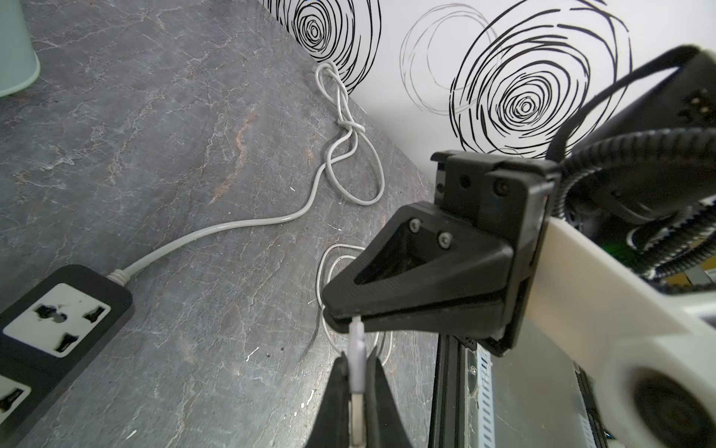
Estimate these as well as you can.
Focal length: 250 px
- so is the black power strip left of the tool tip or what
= yes
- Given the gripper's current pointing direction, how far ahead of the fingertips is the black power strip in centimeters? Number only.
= 5.5
